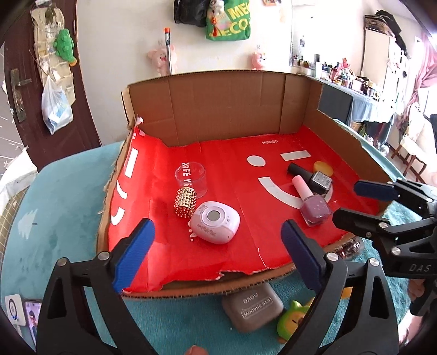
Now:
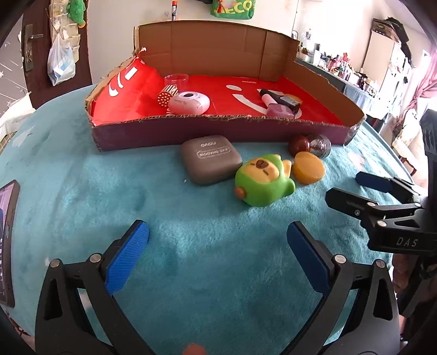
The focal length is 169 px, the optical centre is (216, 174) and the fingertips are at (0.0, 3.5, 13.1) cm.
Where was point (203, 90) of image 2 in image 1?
[223, 177]
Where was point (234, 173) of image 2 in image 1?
[275, 320]
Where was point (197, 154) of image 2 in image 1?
[242, 315]
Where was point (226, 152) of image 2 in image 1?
[269, 304]
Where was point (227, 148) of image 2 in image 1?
[269, 299]
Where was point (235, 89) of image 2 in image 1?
[258, 165]
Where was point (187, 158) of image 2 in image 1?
[230, 313]
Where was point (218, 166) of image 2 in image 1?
[262, 323]
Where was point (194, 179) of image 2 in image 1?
[240, 331]
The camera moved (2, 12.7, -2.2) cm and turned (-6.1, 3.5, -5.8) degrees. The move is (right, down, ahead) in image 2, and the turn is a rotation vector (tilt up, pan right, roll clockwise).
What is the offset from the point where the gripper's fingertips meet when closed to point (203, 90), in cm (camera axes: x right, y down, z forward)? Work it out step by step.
Same point in image 1: (223, 177)
Lens distortion: too large to triangulate
Depth ~ 27.5 cm
Right of the camera ~ -2.5 cm
Down from the camera ~ -15.1 cm
From the fingertips = (right, down, depth) - fingertips = (-2.5, -15.1, 27.5) - (0.0, 3.5, 13.1) = (-2.5, -18.6, 14.4) cm
Between the fingers? no
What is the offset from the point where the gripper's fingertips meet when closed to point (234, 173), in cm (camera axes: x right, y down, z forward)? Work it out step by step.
Same point in image 1: (275, 320)
Lens distortion: too large to triangulate
Depth ~ 14.5 cm
Right of the camera = (x - centre x) * depth / focal length = (234 - 216) * 14.5 / 169 = 1.5 cm
Down from the camera = (y - centre y) * depth / focal length = (173 - 174) * 14.5 / 169 = -0.1 cm
From the fingertips = (right, down, depth) - fingertips = (1.5, -0.1, 14.5) - (0.0, 3.5, 13.1) = (1.5, -3.6, 1.4) cm
Between the fingers? no
